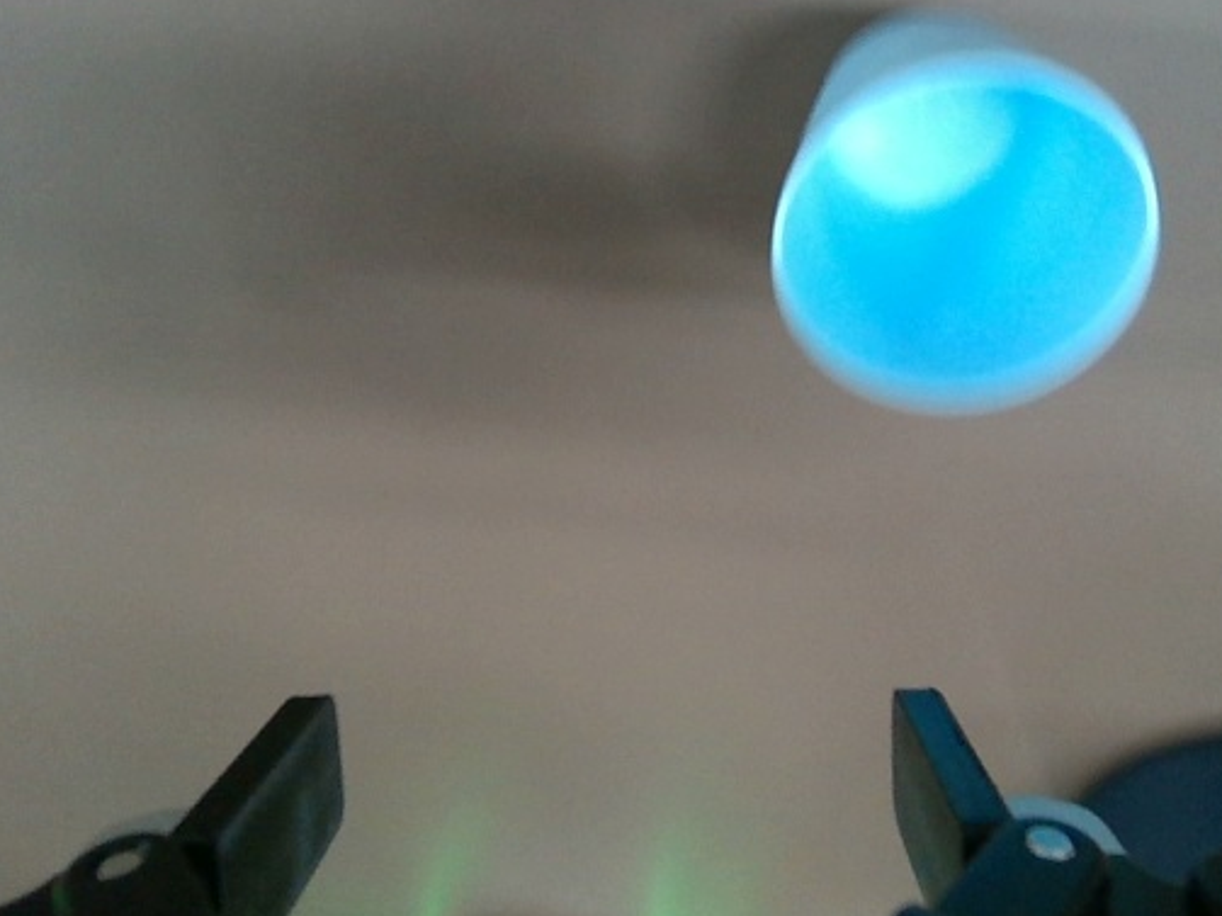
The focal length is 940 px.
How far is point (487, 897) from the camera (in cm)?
54.1
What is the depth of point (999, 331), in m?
0.225
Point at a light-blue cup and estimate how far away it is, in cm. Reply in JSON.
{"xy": [970, 222], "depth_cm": 26.0}
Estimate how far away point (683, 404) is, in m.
0.329
